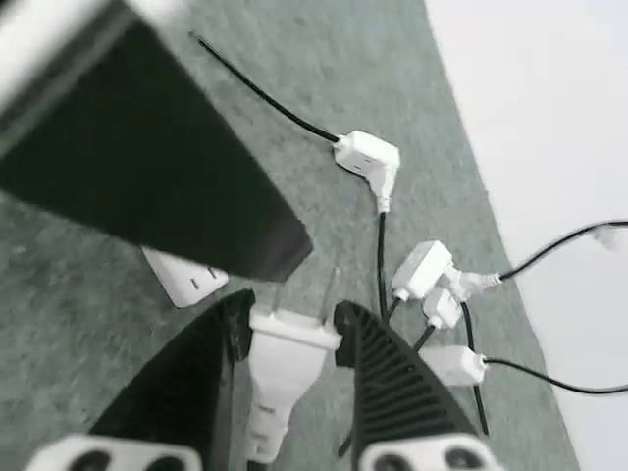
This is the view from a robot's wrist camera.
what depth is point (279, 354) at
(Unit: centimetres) Approximately 11.9 cm
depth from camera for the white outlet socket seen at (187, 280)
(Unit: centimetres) Approximately 24.2 cm
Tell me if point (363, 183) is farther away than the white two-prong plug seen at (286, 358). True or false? True
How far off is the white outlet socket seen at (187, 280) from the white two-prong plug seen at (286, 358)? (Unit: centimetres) Approximately 13.9 cm
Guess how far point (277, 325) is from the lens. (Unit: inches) Approximately 4.6 in
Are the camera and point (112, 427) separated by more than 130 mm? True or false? False
